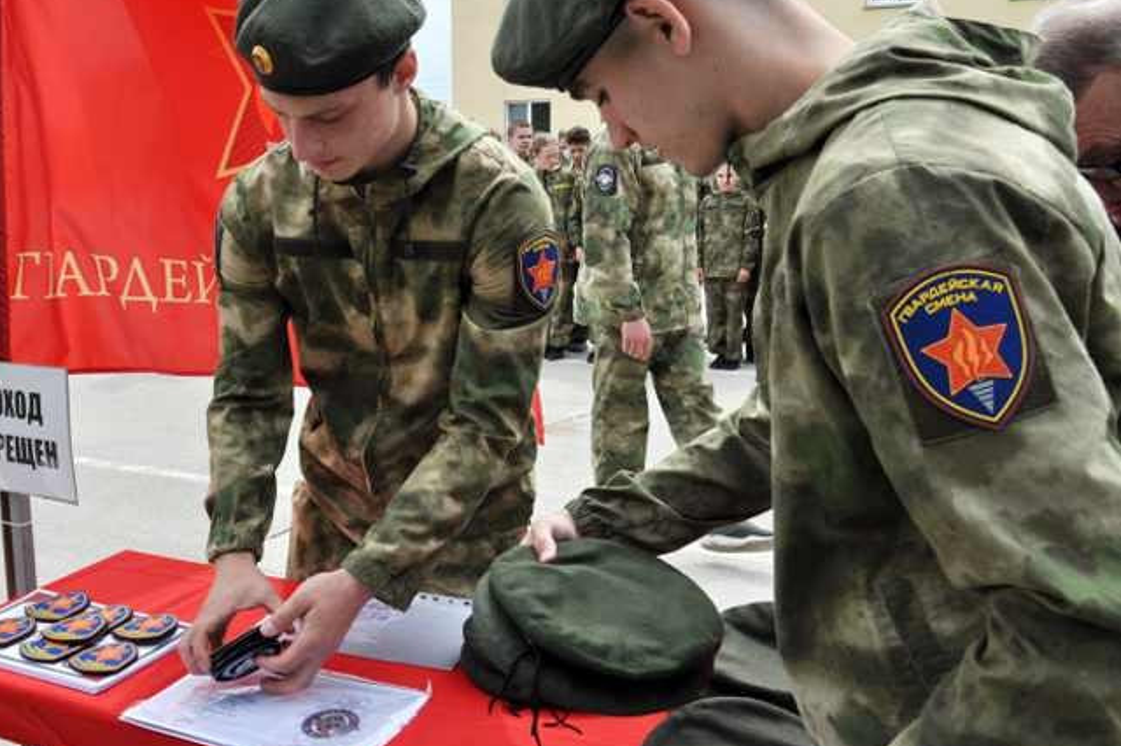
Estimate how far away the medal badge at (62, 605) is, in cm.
167.0
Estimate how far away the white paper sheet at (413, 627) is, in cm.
154.4
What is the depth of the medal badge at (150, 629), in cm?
157.6
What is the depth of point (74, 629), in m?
1.571
